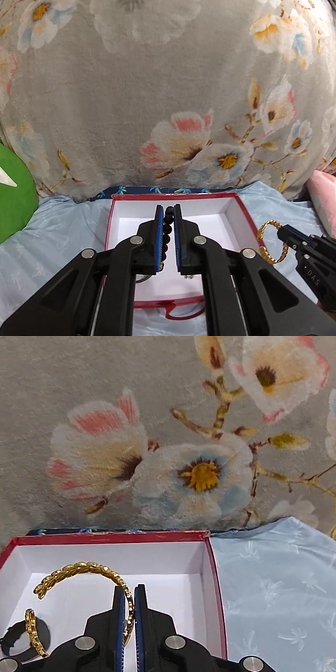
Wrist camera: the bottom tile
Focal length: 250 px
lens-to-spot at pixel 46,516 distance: 0.456 m
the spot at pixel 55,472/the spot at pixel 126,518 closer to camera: the spot at pixel 55,472
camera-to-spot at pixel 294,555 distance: 0.417 m
